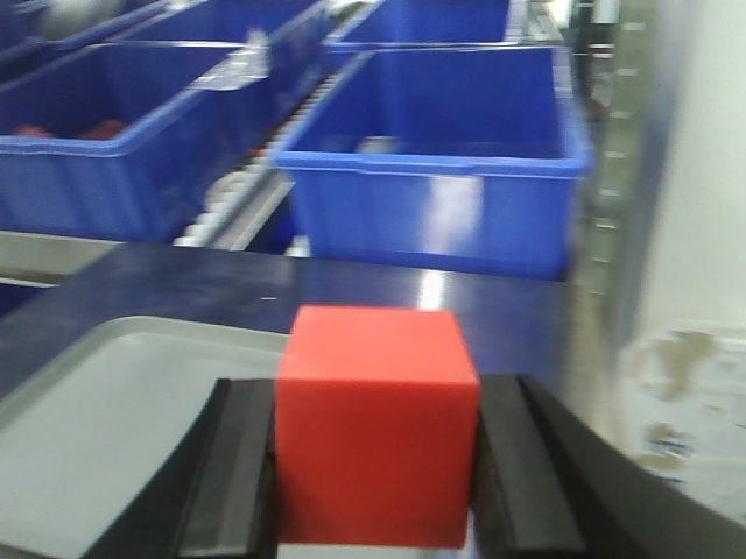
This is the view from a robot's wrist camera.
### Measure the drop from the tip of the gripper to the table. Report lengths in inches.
approx. 10 in

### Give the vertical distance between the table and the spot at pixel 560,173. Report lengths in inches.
approx. 5 in

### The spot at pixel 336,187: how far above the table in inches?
approx. 4 in

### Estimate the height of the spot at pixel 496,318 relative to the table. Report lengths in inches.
approx. 0 in

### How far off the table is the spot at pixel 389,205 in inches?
approx. 3 in

